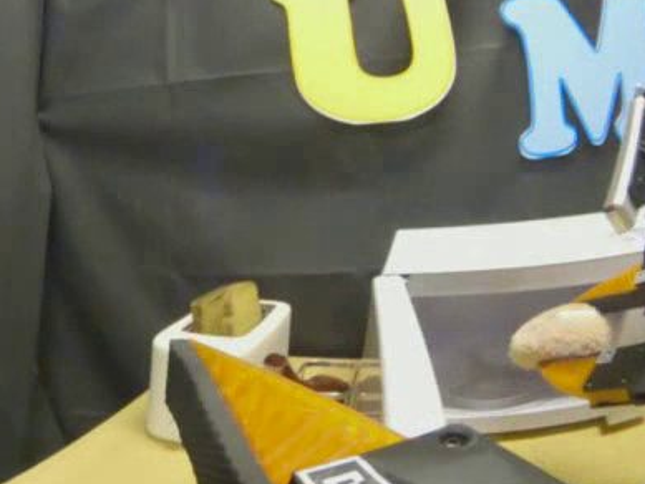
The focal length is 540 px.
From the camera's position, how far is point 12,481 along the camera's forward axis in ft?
1.569

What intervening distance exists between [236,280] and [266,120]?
0.327m

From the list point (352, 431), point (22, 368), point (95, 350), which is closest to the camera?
point (352, 431)

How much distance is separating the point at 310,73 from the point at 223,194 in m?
0.291

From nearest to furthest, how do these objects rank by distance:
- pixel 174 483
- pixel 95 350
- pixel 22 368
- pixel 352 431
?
pixel 352 431 < pixel 174 483 < pixel 22 368 < pixel 95 350

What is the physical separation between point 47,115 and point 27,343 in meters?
0.520

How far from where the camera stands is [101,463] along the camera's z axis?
22.10 inches

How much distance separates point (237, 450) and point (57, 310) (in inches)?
40.06

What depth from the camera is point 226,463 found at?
10.3cm

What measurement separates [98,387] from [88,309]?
0.693 feet

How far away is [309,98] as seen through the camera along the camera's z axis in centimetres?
91.9

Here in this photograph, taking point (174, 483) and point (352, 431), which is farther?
point (174, 483)

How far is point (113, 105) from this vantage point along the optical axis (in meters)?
0.909

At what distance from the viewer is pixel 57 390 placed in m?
1.010

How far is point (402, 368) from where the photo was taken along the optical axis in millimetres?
350

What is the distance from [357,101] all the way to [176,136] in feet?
1.116

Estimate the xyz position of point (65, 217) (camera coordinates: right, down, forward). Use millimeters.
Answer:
(-490, -45, 932)

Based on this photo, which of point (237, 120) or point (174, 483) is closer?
point (174, 483)

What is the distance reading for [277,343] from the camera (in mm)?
721

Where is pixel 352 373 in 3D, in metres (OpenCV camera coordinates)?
(0.059, 0.207, 0.742)

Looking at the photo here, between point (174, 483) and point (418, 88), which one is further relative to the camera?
point (418, 88)

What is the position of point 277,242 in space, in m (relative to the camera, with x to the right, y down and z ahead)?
(-0.081, 0.000, 0.952)

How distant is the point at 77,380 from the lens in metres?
1.019
